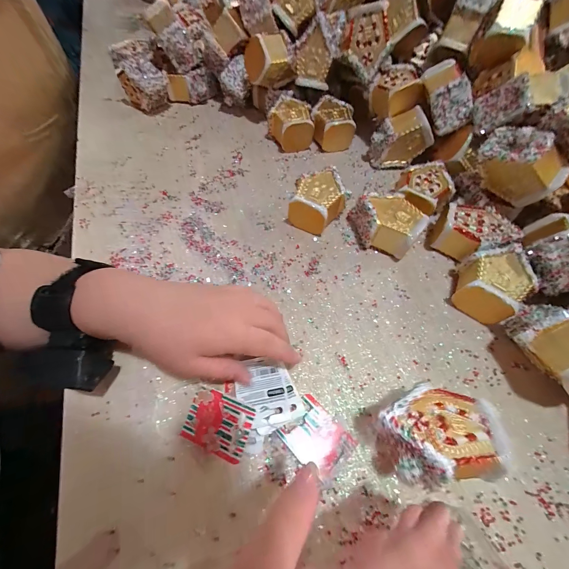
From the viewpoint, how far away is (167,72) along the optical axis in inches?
18.68

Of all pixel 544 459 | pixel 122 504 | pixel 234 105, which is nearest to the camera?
pixel 122 504

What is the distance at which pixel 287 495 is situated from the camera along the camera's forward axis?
0.467 feet

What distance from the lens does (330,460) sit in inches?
8.87

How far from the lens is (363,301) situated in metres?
0.305

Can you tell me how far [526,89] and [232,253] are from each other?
0.373m

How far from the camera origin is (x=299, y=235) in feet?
1.147

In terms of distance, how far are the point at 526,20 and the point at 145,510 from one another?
62.6cm

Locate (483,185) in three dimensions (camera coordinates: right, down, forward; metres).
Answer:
(0.240, -0.119, 0.330)

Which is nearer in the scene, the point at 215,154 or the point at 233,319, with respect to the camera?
the point at 233,319

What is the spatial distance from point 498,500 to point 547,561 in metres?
0.042

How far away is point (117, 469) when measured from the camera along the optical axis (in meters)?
0.223

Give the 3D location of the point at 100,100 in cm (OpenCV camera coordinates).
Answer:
(-34.3, -34.4, 51.1)

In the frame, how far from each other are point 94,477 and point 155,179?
0.356 metres

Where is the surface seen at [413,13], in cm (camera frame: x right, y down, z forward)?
(18.4, -38.7, 39.0)

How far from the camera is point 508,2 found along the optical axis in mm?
318

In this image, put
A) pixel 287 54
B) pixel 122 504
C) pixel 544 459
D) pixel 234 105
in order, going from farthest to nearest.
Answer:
pixel 234 105, pixel 287 54, pixel 544 459, pixel 122 504

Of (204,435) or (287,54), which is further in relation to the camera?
(287,54)

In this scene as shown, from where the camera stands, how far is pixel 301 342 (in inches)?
10.99

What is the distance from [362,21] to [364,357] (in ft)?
1.428

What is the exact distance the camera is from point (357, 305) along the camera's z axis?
30.2cm

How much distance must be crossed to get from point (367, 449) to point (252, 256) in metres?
0.228
